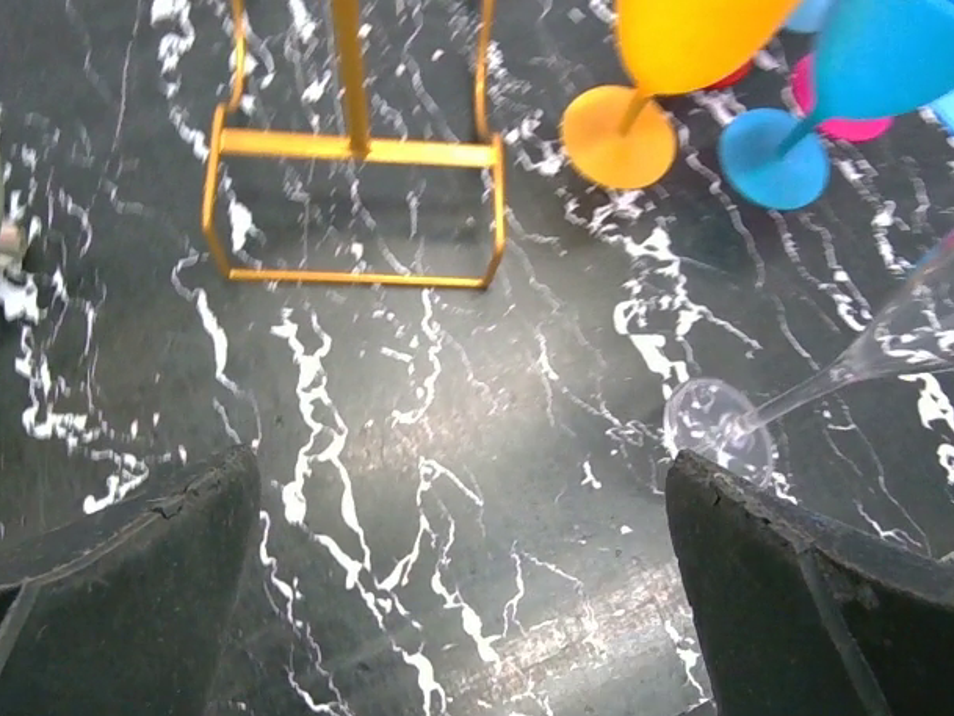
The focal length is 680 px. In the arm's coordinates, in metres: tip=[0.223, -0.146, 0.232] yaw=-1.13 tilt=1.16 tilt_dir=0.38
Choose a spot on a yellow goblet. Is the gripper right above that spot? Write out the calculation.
Yellow goblet: at (690, 39)
Going straight down, the gripper lands at: (410, 530)
Offset right in the image ~ 0.113 m
Offset up in the image ~ 0.206 m
Image right, in the arm's axes = (cos(yaw), sin(yaw)) = (cos(-1.13), sin(-1.13)) = (0.427, -0.904)
Image up, in the arm's axes = (-sin(yaw), cos(yaw)) = (0.904, 0.427)
Move = offset right * image right + offset up * image up = 0.113 * (0.427, -0.904) + 0.206 * (0.904, 0.427) = (0.234, -0.014) m
Goal = tip + move = (0.223, -0.146) + (0.234, -0.014) = (0.457, -0.160) m
Distance to move = sqrt(0.234**2 + (-0.014)**2) = 0.234 m
Lined up (within 0.02 m)? 0.234 >= 0.02, so no
